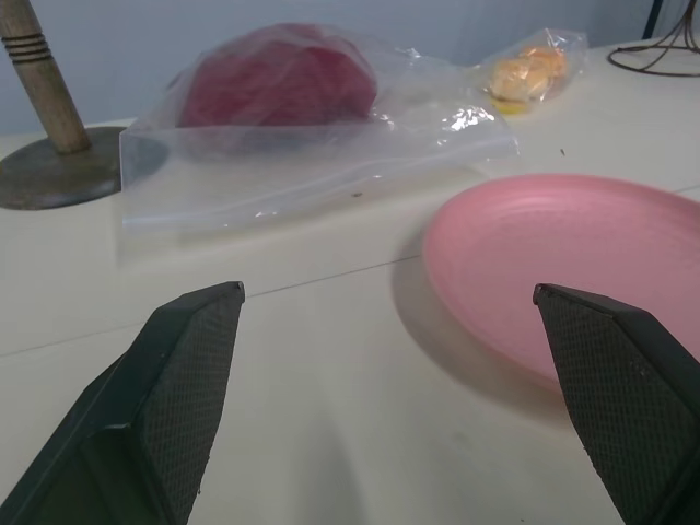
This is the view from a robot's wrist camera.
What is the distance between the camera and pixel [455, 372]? The depth is 207 mm.
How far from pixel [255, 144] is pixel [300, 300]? Just about 165 mm.
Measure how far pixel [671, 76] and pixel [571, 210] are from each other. Roughly 426 mm in a straight line.
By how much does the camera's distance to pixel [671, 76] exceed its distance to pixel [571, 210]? About 260 mm further away.
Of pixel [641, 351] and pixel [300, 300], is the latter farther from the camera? yes
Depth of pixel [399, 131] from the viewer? It's about 356 mm away.
